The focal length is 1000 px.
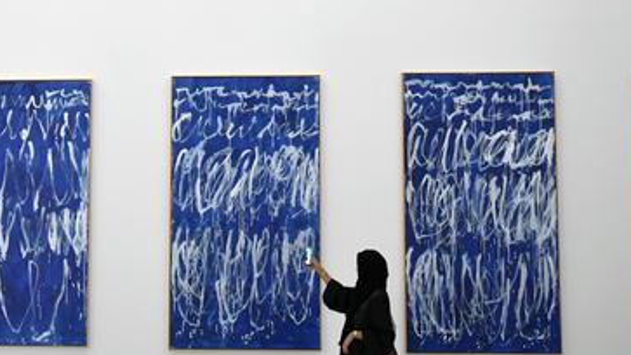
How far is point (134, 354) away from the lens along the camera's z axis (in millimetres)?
9816

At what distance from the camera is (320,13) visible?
10034mm

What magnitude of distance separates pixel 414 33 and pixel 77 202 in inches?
148

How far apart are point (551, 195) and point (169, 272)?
3798mm

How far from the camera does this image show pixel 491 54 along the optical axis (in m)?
10.0

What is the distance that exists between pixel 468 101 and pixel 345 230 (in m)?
1.76

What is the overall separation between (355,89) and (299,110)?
1.96ft

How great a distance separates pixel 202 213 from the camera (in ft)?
32.3

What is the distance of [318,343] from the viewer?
9756 millimetres

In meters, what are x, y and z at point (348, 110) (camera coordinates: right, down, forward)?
(0.33, -0.67, 9.97)

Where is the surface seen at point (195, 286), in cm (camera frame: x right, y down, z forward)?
(-117, 106, 980)

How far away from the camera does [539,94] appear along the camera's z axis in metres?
9.94

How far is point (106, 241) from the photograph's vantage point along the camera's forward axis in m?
9.89

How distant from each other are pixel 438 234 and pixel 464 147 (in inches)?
35.0

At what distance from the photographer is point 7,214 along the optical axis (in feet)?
32.2

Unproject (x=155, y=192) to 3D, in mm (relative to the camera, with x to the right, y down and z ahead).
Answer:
(-1592, 147, 9926)

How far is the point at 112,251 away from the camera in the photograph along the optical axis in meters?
9.89

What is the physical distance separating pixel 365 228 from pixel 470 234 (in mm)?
1007
